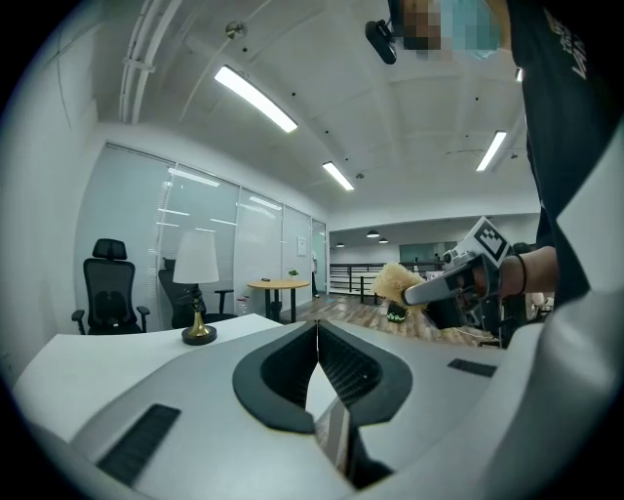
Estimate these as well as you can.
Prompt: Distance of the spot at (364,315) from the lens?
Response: About 264.5 cm

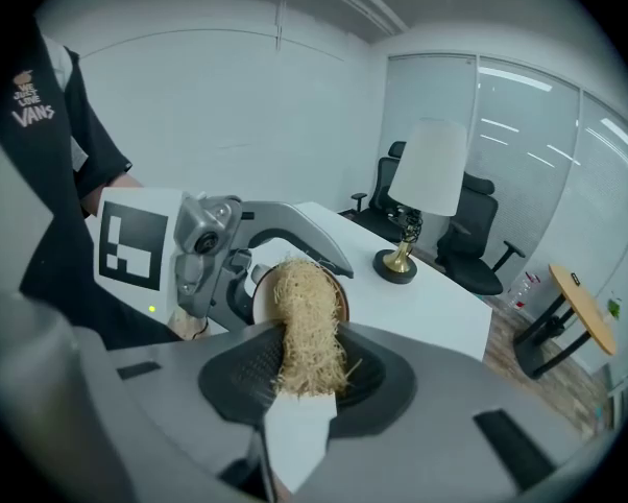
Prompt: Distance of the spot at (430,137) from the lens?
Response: About 21.1 cm

